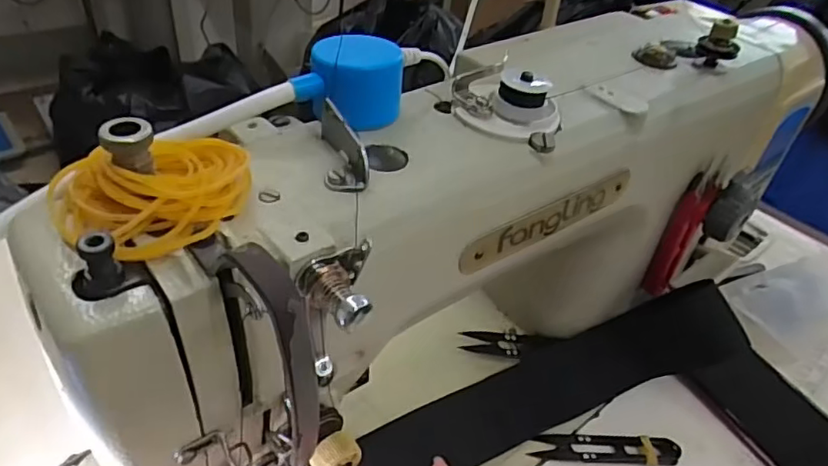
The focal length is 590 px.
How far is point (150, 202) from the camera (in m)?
0.183
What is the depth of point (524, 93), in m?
0.270
